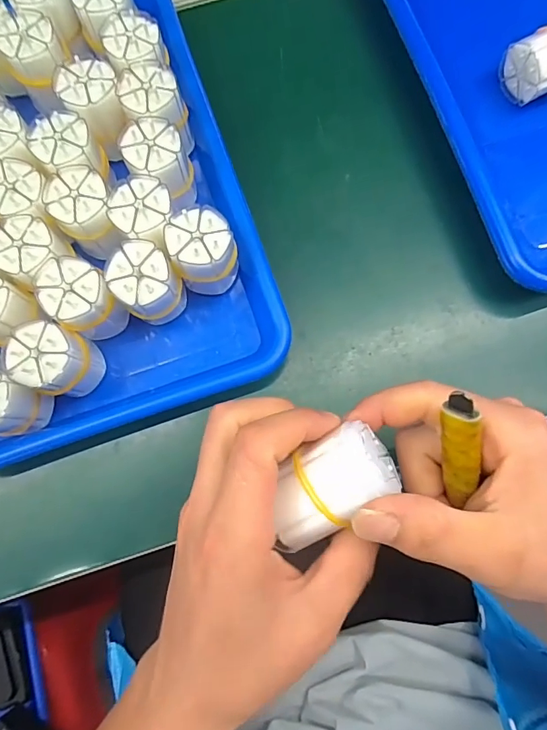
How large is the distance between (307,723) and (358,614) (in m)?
0.087

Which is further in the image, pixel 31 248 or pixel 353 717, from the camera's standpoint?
pixel 353 717

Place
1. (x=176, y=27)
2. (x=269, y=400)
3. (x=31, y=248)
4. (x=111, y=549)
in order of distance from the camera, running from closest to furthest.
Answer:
(x=269, y=400) < (x=31, y=248) < (x=111, y=549) < (x=176, y=27)

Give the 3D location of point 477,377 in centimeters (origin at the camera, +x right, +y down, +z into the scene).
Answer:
(14.1, 0.8, 31.6)

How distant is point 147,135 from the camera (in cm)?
28.3

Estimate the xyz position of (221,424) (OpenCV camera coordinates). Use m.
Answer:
(-0.023, 0.026, 0.204)

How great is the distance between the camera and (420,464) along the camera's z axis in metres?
0.217

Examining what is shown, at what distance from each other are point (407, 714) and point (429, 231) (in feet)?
1.204

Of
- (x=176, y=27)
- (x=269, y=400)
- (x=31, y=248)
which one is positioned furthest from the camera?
(x=176, y=27)

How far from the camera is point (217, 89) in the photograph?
0.335 meters

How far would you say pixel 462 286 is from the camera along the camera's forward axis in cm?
32.8

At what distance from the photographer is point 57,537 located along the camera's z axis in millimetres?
301

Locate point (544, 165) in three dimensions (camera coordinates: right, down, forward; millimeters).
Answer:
(216, -159, 367)

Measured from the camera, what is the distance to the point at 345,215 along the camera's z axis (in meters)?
0.338

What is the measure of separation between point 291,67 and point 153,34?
0.372 feet

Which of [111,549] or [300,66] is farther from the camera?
[300,66]

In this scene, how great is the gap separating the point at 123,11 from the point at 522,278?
31.5 centimetres

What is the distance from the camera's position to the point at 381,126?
357 mm

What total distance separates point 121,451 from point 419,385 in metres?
0.206

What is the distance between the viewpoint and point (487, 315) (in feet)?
1.065

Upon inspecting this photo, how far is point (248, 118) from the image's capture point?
1.115 feet

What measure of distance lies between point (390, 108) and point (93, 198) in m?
0.240
